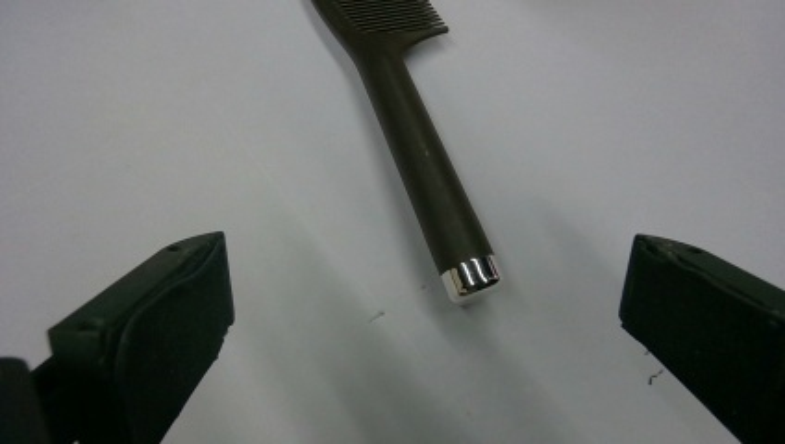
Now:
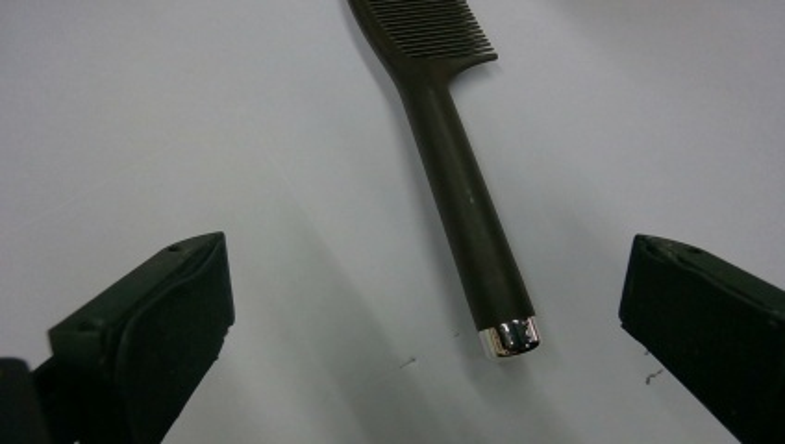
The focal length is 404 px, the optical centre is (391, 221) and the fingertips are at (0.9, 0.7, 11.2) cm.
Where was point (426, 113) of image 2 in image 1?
[382, 81]
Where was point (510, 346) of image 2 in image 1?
[470, 286]
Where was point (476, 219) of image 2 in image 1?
[432, 170]
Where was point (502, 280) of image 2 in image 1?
[460, 223]
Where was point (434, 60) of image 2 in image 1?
[388, 34]
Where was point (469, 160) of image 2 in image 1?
[423, 118]
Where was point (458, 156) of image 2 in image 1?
[413, 116]
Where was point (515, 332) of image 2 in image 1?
[474, 270]
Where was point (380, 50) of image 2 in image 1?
[337, 30]
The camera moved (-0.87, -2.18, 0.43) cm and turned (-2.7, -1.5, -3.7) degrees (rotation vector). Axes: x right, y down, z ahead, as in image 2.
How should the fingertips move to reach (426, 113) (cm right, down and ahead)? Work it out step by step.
Same point in image 1: (382, 81)
Lens distortion: small
Without the rotation = (382, 81) rotated by (2.7, 1.5, 3.7) degrees = (402, 59)
Disparity in y = 59 - 113 = -54 px
Pixels from centre = 59 - 221 = -162 px
Depth = (focal length * move down - pixels from centre * move ahead) / disparity = (404 * (-2.18) - (-162) * 0.43) / (-54) = (-880.72 - (-69.66)) / (-54) = -811.06 / (-54) = 15.0 cm
Right of the camera = (x - centre x) * depth / focal length = (426 - 391) * 15.0 / 404 = 1.3 cm
Down from the camera = (y - centre y) * depth / focal length = (113 - 221) * 15.0 / 404 = -4.0 cm
Offset = (right, down, depth) - fingertips = (1.3, -4.0, 15.0) - (0.9, 0.7, 11.2) = (0.4, -4.7, 3.8) cm
Between the fingers? no
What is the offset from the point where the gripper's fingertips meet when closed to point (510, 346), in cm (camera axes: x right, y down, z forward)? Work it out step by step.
Same point in image 1: (470, 286)
Lens distortion: small
Without the rotation = (470, 286) rotated by (2.7, 1.5, 3.7) degrees = (477, 272)
Disparity in y = 272 - 346 = -74 px
Pixels from centre = 272 - 221 = 51 px
Depth = (focal length * move down - pixels from centre * move ahead) / disparity = (404 * (-2.18) - 51 * 0.43) / (-74) = (-880.72 - 21.93) / (-74) = -902.65 / (-74) = 12.2 cm
Right of the camera = (x - centre x) * depth / focal length = (510 - 391) * 12.2 / 404 = 3.6 cm
Down from the camera = (y - centre y) * depth / focal length = (346 - 221) * 12.2 / 404 = 3.8 cm
Offset = (right, down, depth) - fingertips = (3.6, 3.8, 12.2) - (0.9, 0.7, 11.2) = (2.7, 3.1, 1.0) cm
Between the fingers? no
